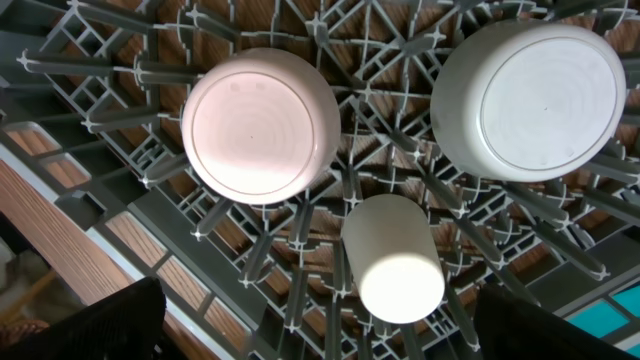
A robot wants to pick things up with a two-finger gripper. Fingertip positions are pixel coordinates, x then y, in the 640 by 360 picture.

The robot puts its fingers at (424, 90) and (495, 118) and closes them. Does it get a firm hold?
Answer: No

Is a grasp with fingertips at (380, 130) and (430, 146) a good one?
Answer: Yes

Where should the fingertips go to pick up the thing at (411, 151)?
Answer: [[369, 128], [438, 152]]

